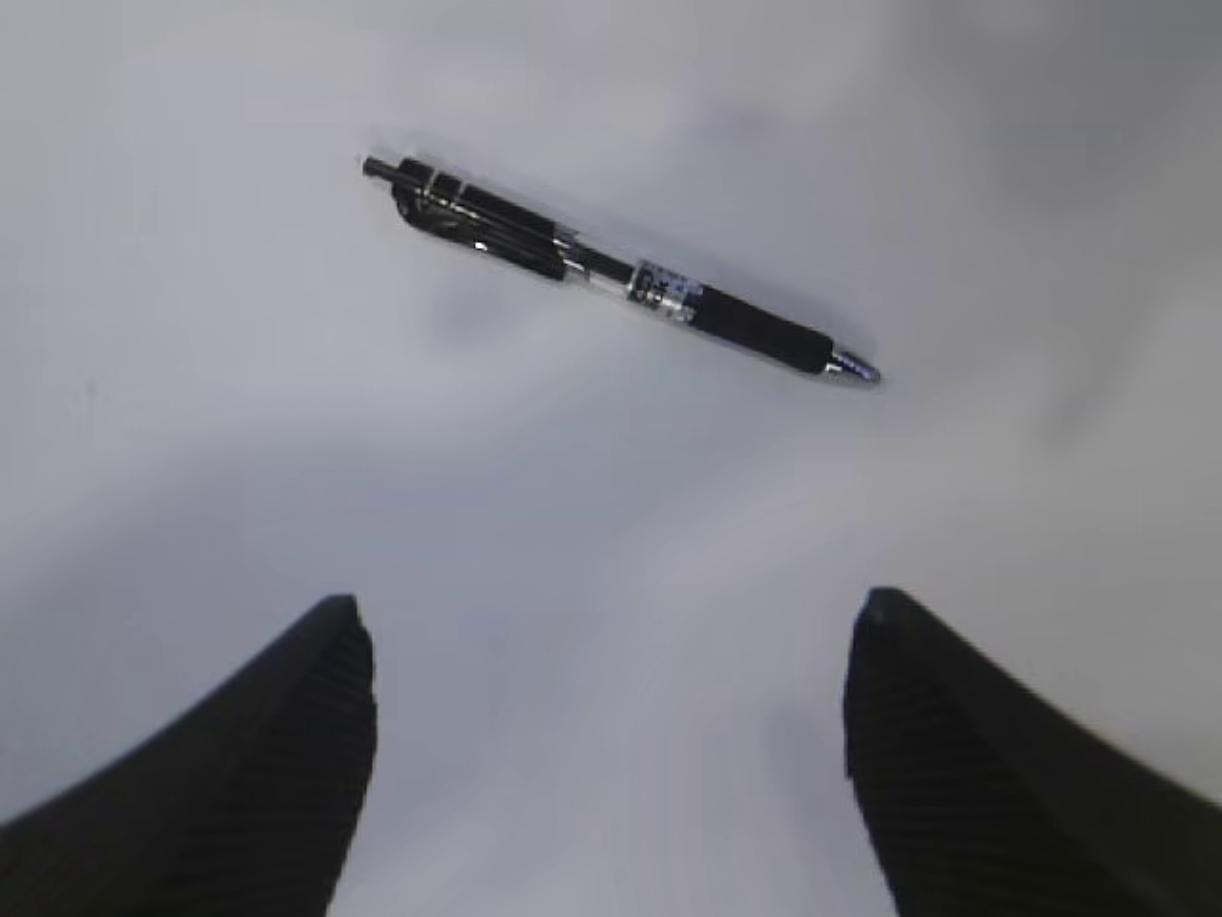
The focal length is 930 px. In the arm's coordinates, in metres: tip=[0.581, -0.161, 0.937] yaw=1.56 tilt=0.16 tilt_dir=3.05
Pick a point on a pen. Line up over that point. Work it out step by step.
Pen: pixel (621, 281)
Where the gripper would land: (588, 375)
Gap right in the picture ≈ 0.009 m
Gap up in the picture ≈ 0.027 m
Picture right, in the arm's axes = (cos(yaw), sin(yaw)) = (cos(1.56), sin(1.56)) = (0.011, 1.000)
Picture up, in the arm's axes = (-sin(yaw), cos(yaw)) = (-1.000, 0.011)
Move = gap right × picture right + gap up × picture up = 0.009 × (0.011, 1.000) + 0.027 × (-1.000, 0.011) = (-0.027, 0.009) m
Goal = tip + move = (0.581, -0.161) + (-0.027, 0.009) = (0.554, -0.152) m
Distance to move = √((-0.027)² + 0.009²) = 0.028 m
Lined up already (within 0.02 m)? 0.028 ≥ 0.02, so no
